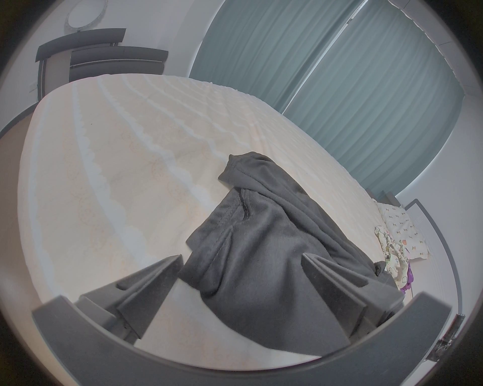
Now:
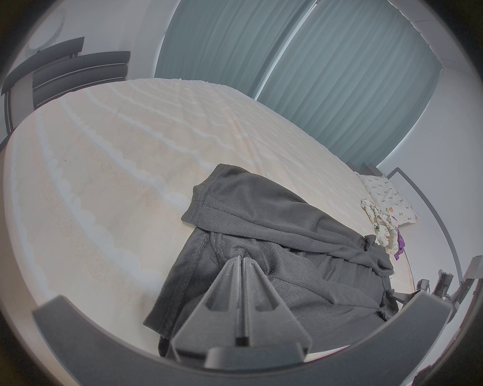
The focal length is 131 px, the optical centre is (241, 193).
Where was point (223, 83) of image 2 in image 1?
[253, 94]
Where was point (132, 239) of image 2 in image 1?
[127, 195]
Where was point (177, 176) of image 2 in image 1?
[188, 156]
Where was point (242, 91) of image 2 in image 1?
[269, 104]
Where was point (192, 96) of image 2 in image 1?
[220, 98]
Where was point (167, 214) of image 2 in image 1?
[168, 183]
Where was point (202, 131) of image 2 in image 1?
[222, 127]
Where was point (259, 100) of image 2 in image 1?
[284, 114]
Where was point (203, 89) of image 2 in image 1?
[232, 95]
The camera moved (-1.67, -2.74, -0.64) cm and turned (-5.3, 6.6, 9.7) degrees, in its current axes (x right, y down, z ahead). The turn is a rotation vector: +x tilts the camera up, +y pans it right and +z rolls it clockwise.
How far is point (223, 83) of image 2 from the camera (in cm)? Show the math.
Same point in image 1: (253, 94)
Lens distortion: too large to triangulate
Depth ≈ 122.2 cm
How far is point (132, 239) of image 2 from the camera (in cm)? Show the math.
Same point in image 1: (127, 195)
Lens distortion: too large to triangulate
Depth ≈ 8.8 cm
